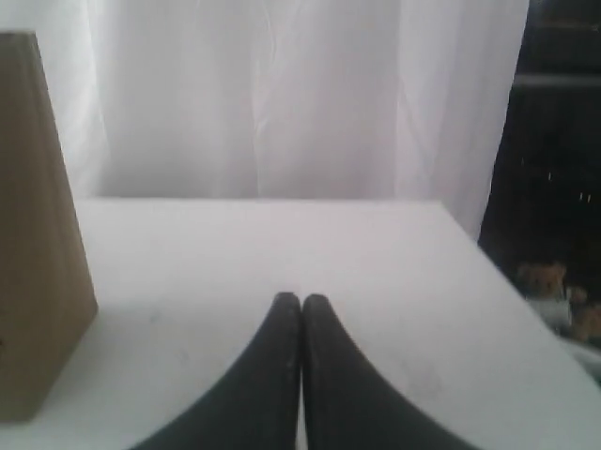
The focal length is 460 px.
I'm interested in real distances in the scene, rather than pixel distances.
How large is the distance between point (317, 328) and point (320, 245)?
515mm

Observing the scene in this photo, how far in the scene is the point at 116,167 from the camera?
785 millimetres

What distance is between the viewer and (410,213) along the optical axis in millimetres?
715

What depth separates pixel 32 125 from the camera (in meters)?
0.32

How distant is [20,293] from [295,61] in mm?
519

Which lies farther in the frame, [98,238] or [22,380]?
[98,238]

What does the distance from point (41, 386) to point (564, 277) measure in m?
1.67

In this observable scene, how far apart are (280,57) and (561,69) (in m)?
0.99

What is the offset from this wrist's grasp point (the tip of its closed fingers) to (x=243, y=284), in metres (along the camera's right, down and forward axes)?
(-0.062, 0.057, 0.396)

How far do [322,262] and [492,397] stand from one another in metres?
0.25

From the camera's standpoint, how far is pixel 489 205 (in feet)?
2.71

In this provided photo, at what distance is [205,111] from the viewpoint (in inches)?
29.26

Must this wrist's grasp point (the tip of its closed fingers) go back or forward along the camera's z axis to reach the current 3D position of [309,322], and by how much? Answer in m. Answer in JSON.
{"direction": "back", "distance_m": 0.022}

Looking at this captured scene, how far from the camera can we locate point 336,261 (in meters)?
0.57

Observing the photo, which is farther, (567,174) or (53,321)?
(567,174)

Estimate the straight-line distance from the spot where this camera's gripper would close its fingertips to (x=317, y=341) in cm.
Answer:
3.0

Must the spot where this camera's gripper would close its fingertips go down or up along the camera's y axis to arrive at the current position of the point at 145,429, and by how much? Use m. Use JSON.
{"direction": "down", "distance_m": 0.129}

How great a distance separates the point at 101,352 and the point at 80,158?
470mm

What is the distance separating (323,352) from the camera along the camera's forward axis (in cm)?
8.7

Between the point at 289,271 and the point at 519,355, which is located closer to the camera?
the point at 519,355

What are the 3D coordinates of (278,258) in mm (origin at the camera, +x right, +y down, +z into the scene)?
(-26, 66, 572)

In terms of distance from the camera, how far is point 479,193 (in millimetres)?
804

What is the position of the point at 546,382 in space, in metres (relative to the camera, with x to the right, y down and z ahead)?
(0.204, 0.148, 0.388)

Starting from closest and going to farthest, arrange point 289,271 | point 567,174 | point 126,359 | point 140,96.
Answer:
1. point 126,359
2. point 289,271
3. point 140,96
4. point 567,174

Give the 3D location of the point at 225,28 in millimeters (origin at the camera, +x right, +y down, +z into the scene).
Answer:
(-110, -263, 694)

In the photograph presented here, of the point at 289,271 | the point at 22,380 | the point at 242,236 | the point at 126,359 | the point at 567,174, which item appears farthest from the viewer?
the point at 567,174

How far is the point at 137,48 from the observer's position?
706 millimetres
